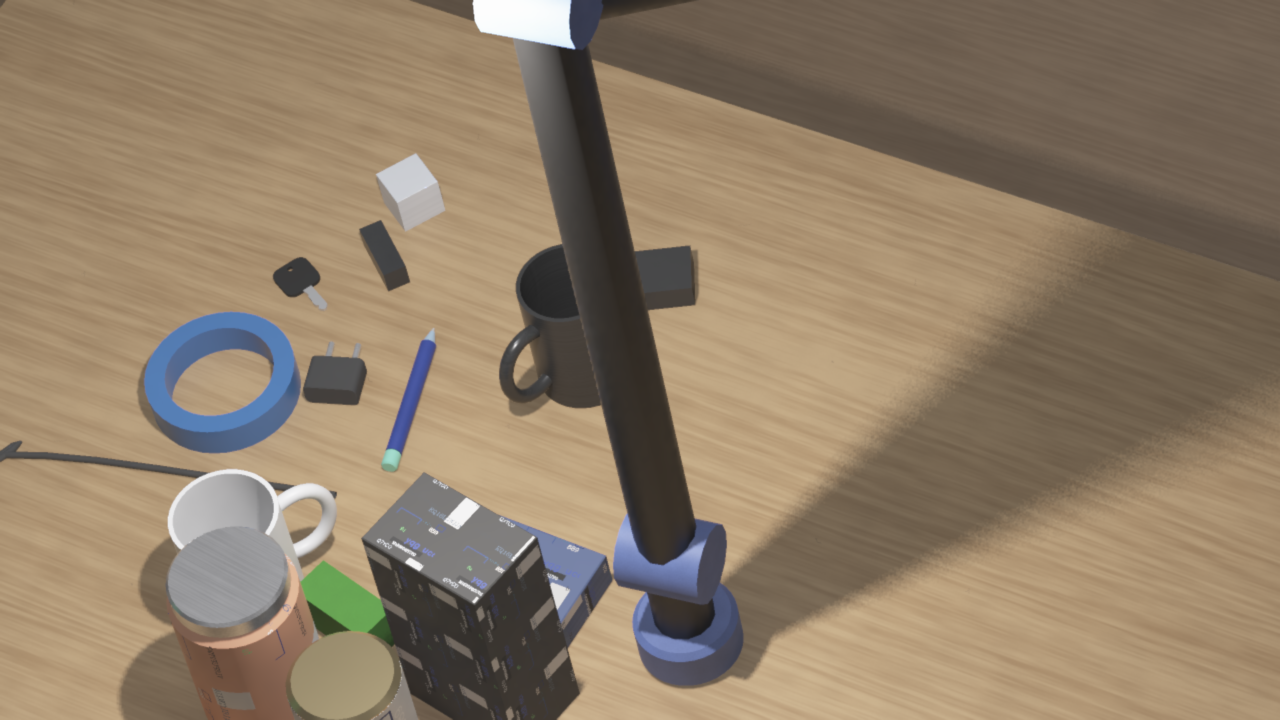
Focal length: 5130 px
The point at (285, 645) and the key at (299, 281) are 0.39 m apart.
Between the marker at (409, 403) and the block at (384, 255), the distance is 0.13 m.
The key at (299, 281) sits 3.57 m from the camera.
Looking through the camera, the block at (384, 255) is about 3.55 m away.
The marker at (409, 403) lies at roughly 3.48 m from the camera.
